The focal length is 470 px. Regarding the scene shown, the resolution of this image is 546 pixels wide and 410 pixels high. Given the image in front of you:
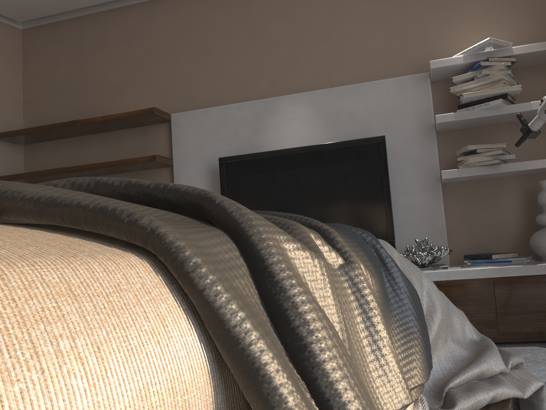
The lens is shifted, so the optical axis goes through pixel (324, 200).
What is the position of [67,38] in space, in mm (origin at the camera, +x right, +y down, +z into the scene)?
(-2015, -1270, 3679)

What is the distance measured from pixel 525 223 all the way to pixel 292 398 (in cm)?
272

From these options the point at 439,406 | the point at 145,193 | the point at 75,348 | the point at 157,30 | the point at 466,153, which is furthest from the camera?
the point at 157,30

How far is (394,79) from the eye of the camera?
298 centimetres

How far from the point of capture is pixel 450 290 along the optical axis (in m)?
2.41

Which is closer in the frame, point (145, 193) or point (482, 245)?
point (145, 193)

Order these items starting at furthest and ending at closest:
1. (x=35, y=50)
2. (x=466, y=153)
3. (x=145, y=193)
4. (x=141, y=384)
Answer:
1. (x=35, y=50)
2. (x=466, y=153)
3. (x=145, y=193)
4. (x=141, y=384)

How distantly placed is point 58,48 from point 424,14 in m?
2.82

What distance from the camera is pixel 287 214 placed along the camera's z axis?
0.69 meters

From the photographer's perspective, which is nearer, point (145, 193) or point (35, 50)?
point (145, 193)

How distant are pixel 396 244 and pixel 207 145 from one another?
147 centimetres

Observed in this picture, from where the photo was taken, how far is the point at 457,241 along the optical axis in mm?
2852

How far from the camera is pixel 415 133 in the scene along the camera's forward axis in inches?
115

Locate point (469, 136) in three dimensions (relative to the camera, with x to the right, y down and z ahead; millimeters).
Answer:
(891, -389, 2883)

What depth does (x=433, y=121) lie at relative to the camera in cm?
290

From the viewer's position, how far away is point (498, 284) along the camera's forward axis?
2.35 m

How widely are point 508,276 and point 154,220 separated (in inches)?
89.3

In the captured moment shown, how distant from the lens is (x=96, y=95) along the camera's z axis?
11.7ft

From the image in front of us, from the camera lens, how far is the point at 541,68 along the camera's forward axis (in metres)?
2.82

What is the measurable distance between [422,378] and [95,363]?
49 centimetres

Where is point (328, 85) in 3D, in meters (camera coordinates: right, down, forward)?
(0.02, -0.76, 3.13)

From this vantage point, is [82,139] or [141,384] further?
[82,139]

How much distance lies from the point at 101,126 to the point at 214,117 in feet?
2.78
